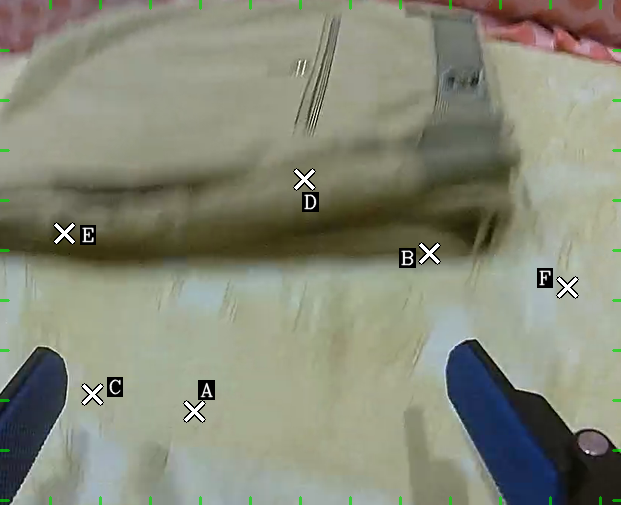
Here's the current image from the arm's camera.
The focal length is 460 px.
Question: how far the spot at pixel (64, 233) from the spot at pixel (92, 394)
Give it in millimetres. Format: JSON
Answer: {"result_mm": 73}

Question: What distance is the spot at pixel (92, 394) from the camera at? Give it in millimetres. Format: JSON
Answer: {"result_mm": 150}

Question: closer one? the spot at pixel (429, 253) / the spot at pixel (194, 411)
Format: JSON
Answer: {"result": "spot at pixel (194, 411)"}

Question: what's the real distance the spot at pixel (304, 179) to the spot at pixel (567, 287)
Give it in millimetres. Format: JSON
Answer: {"result_mm": 113}

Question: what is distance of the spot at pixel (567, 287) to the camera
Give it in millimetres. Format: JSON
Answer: {"result_mm": 162}

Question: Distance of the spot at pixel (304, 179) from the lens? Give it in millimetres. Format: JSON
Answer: {"result_mm": 170}

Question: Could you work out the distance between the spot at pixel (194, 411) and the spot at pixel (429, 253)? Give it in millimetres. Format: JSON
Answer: {"result_mm": 106}

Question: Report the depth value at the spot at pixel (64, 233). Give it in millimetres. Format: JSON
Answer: {"result_mm": 179}

